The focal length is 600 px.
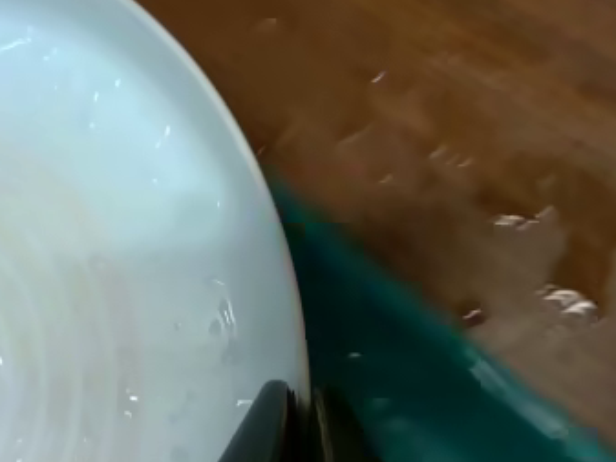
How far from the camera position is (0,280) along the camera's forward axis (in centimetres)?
11.8

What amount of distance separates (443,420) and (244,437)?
0.06 metres

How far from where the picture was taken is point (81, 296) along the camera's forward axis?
0.12 metres

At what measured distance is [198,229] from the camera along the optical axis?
0.378ft

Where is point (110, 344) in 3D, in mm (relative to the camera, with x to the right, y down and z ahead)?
(-38, 22, 115)

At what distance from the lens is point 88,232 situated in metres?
0.12

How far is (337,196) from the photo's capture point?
12.8 cm

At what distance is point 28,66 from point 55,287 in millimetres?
46

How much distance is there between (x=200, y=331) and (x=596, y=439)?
3.06 inches

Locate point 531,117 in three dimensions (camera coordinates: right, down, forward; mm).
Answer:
(48, -24, 127)

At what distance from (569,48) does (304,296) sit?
0.08 meters

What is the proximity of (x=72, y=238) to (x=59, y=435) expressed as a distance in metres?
0.04

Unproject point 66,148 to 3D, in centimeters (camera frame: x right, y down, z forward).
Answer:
(-4.9, -1.7, 11.9)

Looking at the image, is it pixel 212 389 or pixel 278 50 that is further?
pixel 278 50

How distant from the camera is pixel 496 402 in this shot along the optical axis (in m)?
0.12

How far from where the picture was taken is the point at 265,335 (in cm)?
11.1

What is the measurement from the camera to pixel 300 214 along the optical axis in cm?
12.9

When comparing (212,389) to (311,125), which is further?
(311,125)

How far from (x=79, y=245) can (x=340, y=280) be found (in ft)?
0.17

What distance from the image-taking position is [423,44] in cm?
13.2
